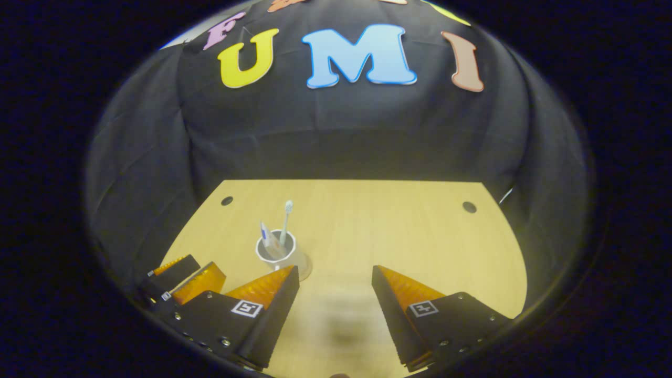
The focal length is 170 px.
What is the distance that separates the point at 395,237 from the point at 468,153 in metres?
0.45

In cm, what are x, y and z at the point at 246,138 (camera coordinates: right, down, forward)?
(-40.3, -28.1, 63.5)

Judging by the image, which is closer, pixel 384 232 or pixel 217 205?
pixel 384 232

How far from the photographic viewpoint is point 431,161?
0.53m

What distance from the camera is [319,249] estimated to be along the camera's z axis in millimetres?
371

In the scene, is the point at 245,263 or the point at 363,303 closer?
the point at 363,303

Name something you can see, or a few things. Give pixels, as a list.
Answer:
- cup [276,253]

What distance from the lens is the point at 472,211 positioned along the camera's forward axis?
0.39 metres

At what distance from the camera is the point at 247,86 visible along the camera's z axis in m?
0.48

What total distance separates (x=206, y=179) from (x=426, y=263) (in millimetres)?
1254

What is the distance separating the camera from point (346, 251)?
361 millimetres

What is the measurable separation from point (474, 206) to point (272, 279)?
0.56 meters

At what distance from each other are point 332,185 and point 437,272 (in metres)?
0.43

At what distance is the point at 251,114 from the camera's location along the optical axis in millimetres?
559

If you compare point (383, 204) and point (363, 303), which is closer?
point (363, 303)

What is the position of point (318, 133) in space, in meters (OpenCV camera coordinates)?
(-0.065, -0.247, 0.565)

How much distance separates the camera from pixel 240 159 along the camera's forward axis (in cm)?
71.7

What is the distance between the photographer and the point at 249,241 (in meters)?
0.40
